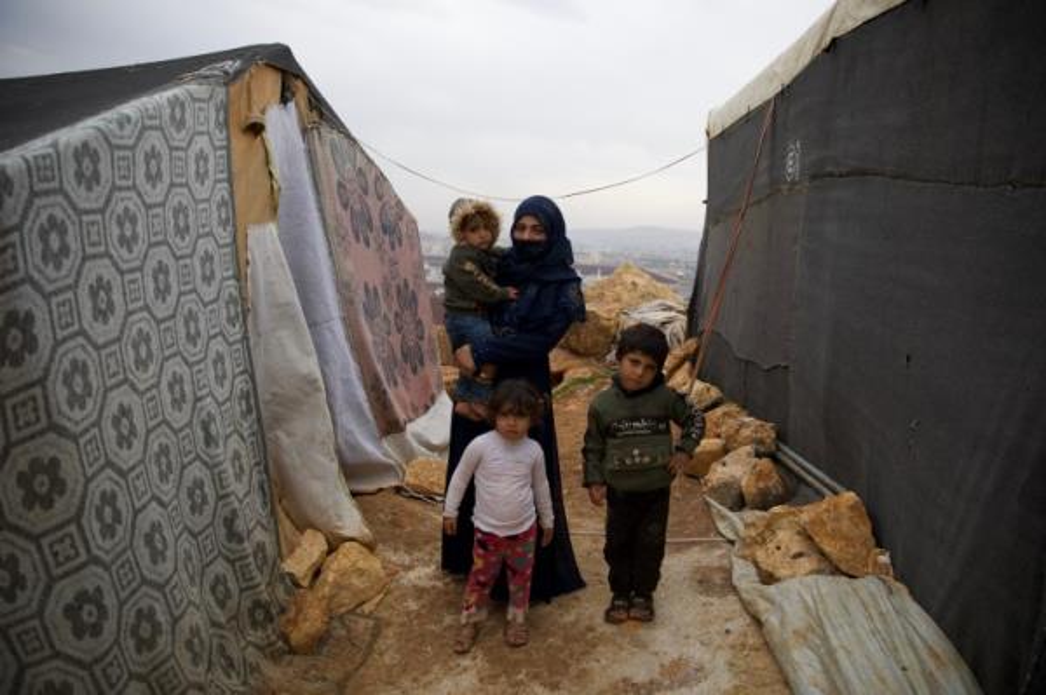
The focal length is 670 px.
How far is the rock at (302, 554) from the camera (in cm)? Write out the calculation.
Opposite edges: (322, 534), (291, 580)
Physical span ≈ 26.1 cm
Span in pixels = √((322 - 291)² + (580 - 534)²) = 55 px
Depth = focal length · physical span / span in pixels = 670 · 26.1 / 55 = 317.9 cm
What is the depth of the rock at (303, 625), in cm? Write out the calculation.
Opposite edges: (305, 588), (305, 653)
Physical span ≈ 27.0 cm
Span in pixels = 653 - 588 = 65 px
Depth = focal length · physical span / span in pixels = 670 · 27.0 / 65 = 278.3 cm
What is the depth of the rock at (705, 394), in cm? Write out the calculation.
Opposite edges: (690, 386), (722, 402)
Physical span ≈ 31.8 cm
Span in pixels = √((722 - 690)² + (402 - 386)²) = 36 px
Depth = focal length · physical span / span in pixels = 670 · 31.8 / 36 = 591.8 cm
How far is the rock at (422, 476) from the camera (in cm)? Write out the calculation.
Opposite edges: (403, 478), (446, 478)
Physical span ≈ 27.9 cm
Span in pixels = 446 - 403 = 43 px
Depth = focal length · physical span / span in pixels = 670 · 27.9 / 43 = 434.7 cm
